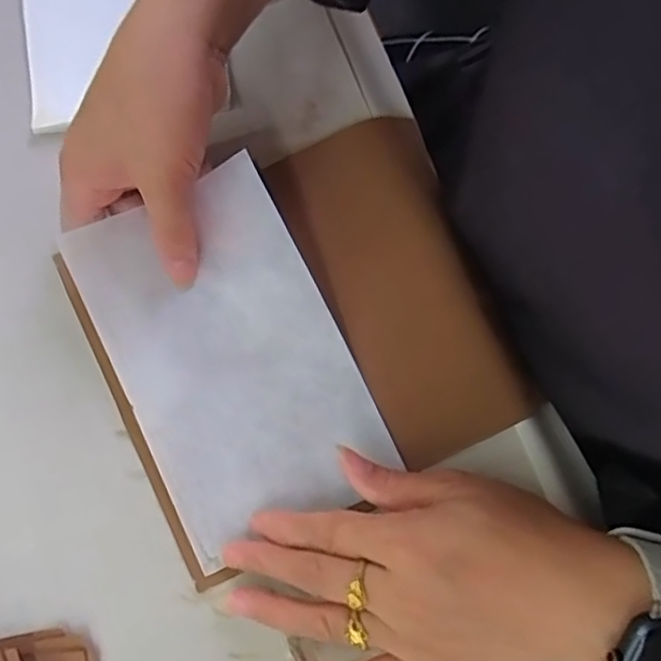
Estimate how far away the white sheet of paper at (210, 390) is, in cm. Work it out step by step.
Opposite edges: (142, 207), (293, 509)
True span ≈ 16.7 cm
Span in pixels = √((293 − 142)² + (509 − 207)²) = 338 px
Focal length ≈ 640 px
Depth = focal length × true span / span in pixels = 640 × 16.7 / 338 = 31.6 cm
